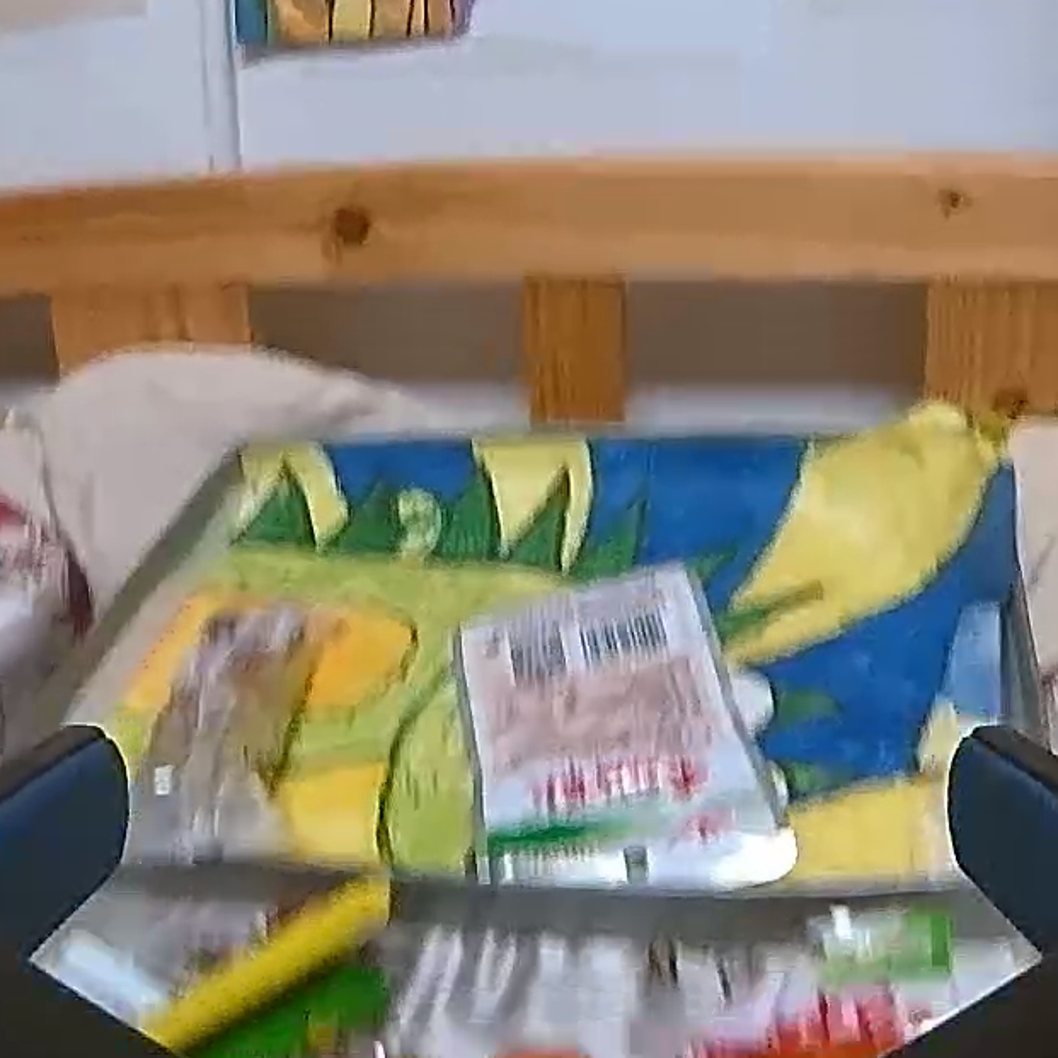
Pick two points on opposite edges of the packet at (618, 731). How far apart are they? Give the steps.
Actual size ≈ 10.0 cm
Opposite edges: (471, 744), (751, 721)
Size in pixels = sqrt((751 - 471)^2 + (744 - 721)^2) = 281 px
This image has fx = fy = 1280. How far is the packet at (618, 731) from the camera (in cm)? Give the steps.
Depth = focal length * actual size / size in pixels = 1280 * 10.0 / 281 = 45.6 cm
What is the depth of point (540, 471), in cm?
58.2
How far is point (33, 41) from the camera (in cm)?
68.3
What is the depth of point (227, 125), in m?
0.68
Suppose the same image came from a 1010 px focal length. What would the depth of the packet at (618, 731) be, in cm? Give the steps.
Depth = focal length * actual size / size in pixels = 1010 * 10.0 / 281 = 35.9 cm
